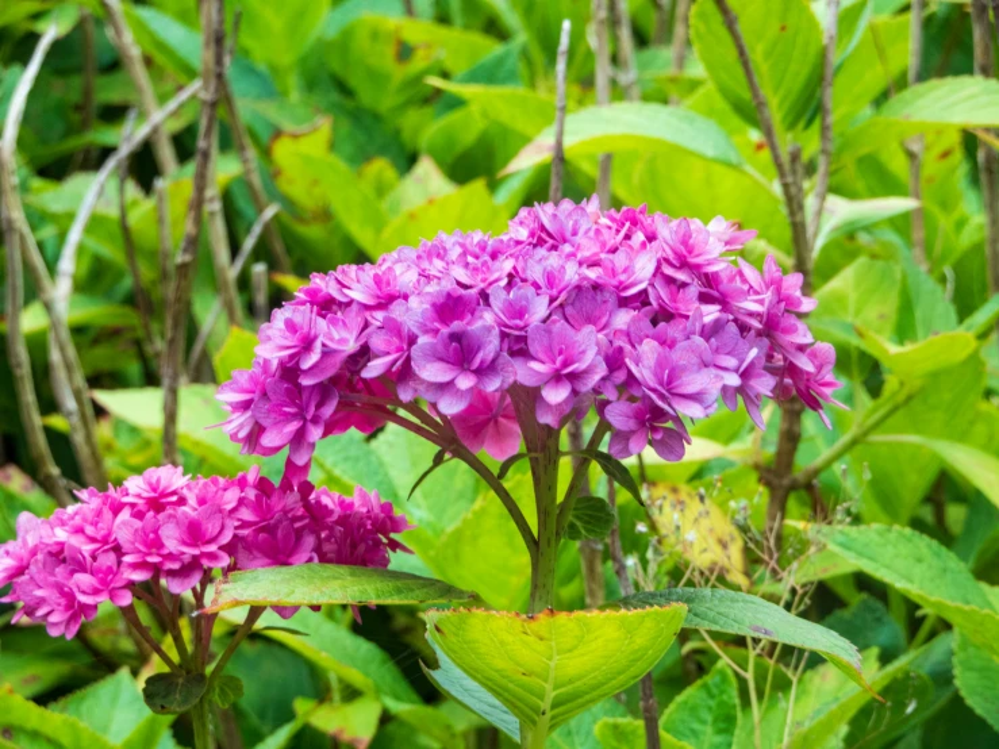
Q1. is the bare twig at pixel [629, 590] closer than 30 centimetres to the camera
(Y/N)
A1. N.

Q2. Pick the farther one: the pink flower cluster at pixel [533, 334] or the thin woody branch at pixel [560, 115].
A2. thin woody branch

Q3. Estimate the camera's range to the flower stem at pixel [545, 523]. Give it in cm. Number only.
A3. 49.9

